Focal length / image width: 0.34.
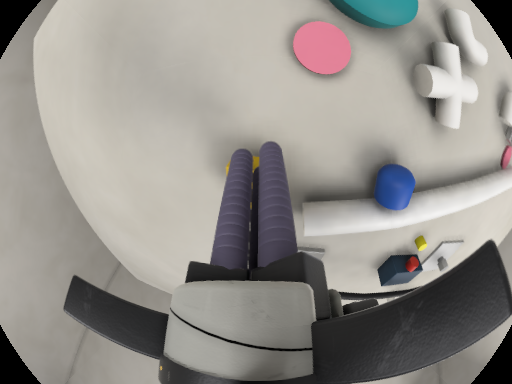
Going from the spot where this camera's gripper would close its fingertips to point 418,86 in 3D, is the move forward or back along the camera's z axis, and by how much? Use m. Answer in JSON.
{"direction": "back", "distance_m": 0.043}

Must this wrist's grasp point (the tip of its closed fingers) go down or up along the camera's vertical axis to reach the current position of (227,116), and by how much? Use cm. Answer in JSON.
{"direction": "up", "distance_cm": 5.0}

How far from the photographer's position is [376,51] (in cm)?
9.7

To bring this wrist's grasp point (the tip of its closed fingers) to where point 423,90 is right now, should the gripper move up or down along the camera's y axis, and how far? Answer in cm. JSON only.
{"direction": "up", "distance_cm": 7.0}

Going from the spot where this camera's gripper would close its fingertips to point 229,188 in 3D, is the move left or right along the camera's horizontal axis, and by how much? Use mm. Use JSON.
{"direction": "left", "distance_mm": 17}

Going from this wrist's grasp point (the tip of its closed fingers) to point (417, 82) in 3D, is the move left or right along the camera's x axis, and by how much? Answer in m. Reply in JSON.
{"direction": "right", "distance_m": 0.160}

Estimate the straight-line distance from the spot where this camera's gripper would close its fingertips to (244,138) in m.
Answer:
0.054

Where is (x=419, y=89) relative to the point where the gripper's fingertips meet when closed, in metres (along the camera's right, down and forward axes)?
(0.161, -0.074, -0.043)

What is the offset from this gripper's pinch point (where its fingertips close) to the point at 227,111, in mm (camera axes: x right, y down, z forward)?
(-32, -55, 26)

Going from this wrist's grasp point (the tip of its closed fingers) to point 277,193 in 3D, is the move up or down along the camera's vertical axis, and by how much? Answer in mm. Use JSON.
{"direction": "down", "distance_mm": 29}

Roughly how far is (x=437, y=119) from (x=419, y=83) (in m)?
0.048

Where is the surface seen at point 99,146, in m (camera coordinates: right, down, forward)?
(-0.285, -0.083, 0.218)

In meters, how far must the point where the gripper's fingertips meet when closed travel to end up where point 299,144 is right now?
0.061

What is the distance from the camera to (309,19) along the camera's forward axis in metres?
0.094

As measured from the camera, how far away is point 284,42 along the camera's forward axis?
114 mm

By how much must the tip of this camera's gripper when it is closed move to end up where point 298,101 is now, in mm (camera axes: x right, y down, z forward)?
(38, -58, 9)

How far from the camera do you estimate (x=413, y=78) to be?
3.83 inches

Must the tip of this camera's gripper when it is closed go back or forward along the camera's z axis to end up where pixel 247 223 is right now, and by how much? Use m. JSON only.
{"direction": "back", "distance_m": 0.054}
